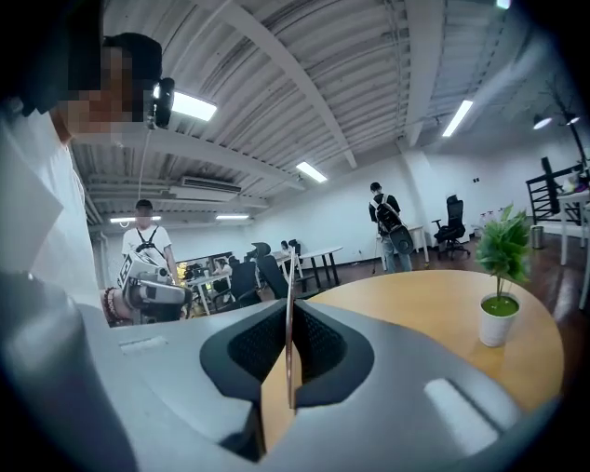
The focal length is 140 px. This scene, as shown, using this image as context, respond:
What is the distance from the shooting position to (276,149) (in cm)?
265.2

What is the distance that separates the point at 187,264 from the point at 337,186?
5832 millimetres

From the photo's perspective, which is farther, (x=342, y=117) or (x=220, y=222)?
(x=220, y=222)

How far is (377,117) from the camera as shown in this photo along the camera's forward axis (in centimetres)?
204.4

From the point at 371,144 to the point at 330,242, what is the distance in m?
3.08

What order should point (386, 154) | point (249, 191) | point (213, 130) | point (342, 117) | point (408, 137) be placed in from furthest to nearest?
point (249, 191)
point (386, 154)
point (408, 137)
point (342, 117)
point (213, 130)

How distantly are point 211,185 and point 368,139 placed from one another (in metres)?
3.59

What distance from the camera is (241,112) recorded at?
59.93 inches

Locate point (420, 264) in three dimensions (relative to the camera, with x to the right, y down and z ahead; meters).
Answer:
(2.606, 0.613, 2.322)

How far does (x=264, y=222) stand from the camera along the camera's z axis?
5.77 meters

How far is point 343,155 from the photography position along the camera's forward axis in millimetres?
3490

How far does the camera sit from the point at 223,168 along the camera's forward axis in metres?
2.79

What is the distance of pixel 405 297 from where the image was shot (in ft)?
1.69

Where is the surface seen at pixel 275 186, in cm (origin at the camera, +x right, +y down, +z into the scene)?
(-65.4, -168.8, 460.7)

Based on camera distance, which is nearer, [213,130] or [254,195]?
[213,130]

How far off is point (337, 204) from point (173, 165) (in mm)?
4209

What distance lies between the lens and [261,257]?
144.6cm

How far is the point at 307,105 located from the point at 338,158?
7.183 feet

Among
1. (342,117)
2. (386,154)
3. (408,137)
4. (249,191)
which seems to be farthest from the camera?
(249,191)

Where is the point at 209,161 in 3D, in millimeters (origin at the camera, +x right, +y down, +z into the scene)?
(-1443, -1256, 1988)

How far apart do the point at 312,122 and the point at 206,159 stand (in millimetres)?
1944

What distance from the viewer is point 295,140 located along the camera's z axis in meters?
2.48

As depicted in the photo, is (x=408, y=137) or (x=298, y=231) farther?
(x=298, y=231)
